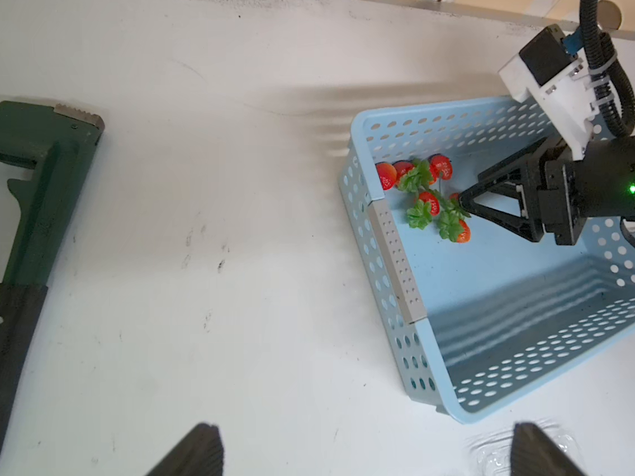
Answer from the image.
[INFO] gripper tip distance to the dark pipe wrench at (23, 220) (cm): 26.7
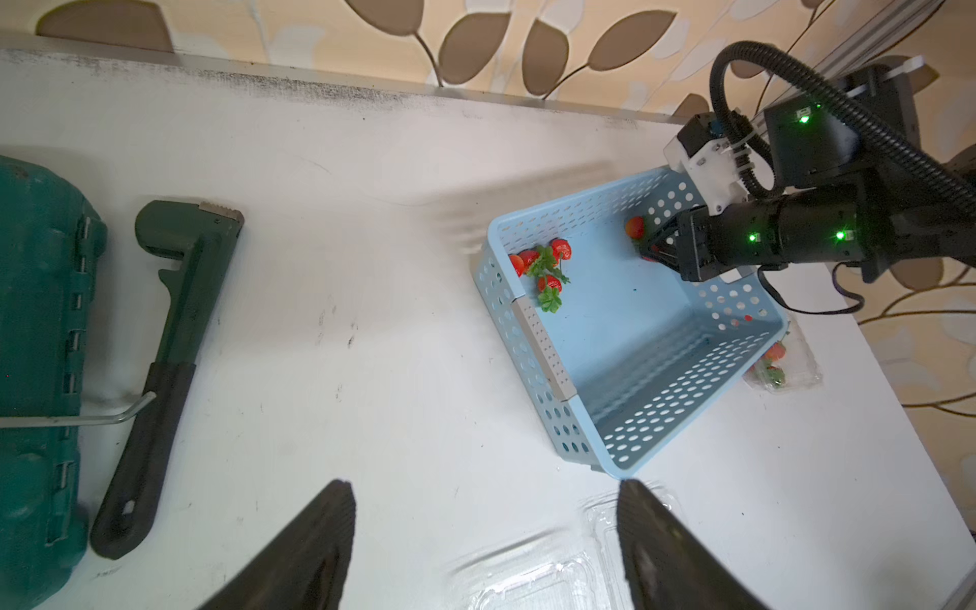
[INFO] gripper tip distance to the dark wrench at (163, 369) (cm): 25.5
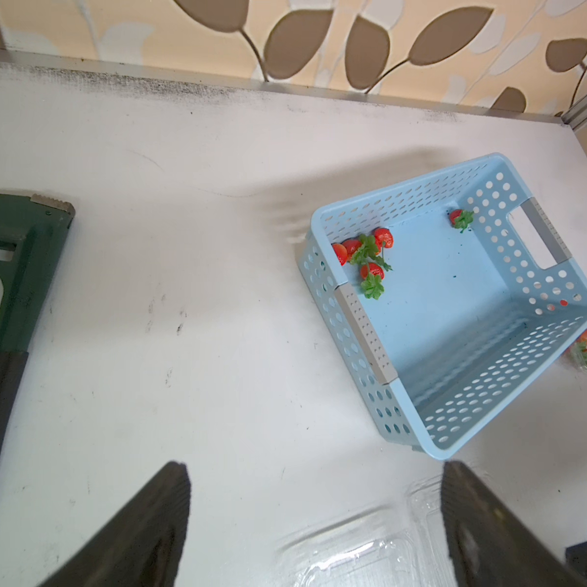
[INFO] gripper tip distance to the single berry at (462, 218) (cm): 41.4
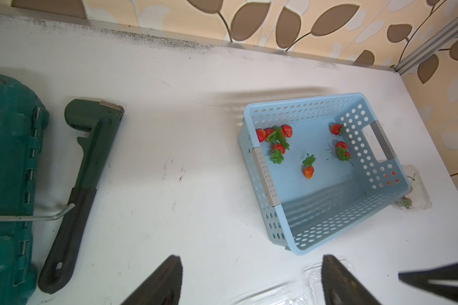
[INFO] gripper tip distance to the green pipe wrench at (82, 179) (cm): 25.6
